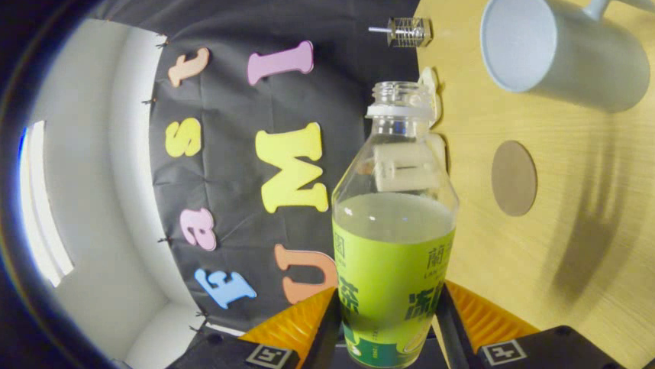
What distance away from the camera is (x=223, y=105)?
909 millimetres

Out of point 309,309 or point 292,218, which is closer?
point 309,309

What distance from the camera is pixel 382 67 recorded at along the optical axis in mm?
758

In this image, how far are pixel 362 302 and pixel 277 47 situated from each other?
102.7cm

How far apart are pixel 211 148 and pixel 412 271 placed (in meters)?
1.034

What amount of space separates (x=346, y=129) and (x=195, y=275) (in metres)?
1.164

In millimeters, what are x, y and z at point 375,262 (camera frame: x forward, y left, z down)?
(95, -19, 37)

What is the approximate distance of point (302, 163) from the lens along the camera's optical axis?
0.873 m

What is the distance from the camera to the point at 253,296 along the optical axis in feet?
3.431

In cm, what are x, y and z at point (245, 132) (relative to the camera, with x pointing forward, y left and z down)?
(90.4, 32.9, -22.5)

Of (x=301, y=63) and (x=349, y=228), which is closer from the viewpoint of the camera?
(x=349, y=228)

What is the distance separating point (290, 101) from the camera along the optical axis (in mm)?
850

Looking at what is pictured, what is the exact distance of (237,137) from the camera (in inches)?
36.02

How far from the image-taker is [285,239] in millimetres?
940

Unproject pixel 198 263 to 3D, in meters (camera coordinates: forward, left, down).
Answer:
(1.093, 0.711, 0.450)

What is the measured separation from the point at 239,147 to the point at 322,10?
0.717m

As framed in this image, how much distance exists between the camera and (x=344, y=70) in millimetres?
790

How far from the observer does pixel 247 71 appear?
2.841 ft

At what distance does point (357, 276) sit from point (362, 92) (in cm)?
80.6

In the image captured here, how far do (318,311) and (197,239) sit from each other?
1159mm
